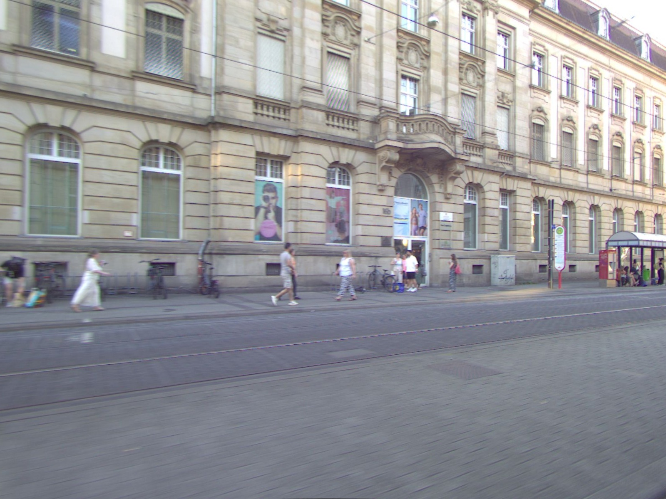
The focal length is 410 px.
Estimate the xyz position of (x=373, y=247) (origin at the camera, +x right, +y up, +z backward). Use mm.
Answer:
(1848, 86, -18832)

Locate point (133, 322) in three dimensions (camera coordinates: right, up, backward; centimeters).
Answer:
(-422, -148, -865)

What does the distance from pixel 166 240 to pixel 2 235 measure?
4.79m

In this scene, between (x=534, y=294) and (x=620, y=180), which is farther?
(x=620, y=180)

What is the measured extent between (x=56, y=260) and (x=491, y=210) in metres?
20.7

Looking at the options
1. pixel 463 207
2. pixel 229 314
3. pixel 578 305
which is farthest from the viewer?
pixel 463 207

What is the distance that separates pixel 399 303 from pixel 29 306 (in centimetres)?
1007

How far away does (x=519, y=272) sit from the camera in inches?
961

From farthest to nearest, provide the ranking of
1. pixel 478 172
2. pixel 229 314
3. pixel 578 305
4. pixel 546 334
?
1. pixel 478 172
2. pixel 578 305
3. pixel 229 314
4. pixel 546 334

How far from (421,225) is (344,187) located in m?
4.97

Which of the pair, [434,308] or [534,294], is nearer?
[434,308]

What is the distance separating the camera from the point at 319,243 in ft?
57.4

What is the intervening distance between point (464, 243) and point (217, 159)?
606 inches

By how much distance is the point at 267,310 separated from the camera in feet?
34.2

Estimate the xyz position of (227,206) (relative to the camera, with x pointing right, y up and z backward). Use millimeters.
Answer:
(-4058, 1603, -15727)

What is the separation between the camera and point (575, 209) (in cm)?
2937

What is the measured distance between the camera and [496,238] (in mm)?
23552

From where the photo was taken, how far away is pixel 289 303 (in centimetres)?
1131

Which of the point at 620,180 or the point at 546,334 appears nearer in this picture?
the point at 546,334

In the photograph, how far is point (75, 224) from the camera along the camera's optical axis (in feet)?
46.4

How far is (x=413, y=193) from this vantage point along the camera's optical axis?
23534mm

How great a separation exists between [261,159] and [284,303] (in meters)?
7.94

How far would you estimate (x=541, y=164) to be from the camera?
2731 centimetres
